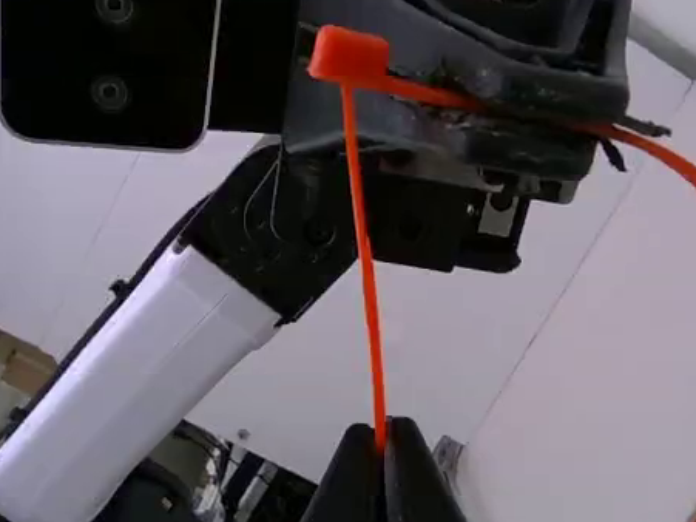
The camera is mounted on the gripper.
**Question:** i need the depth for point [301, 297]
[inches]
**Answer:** 9.6 in

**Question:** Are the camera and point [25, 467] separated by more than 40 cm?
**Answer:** no

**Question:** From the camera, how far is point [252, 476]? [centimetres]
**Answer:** 184.9 cm

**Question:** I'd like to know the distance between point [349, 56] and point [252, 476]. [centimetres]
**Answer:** 192.3 cm

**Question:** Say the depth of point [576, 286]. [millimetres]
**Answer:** 828 mm

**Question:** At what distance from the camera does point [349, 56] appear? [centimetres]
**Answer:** 6.7 cm

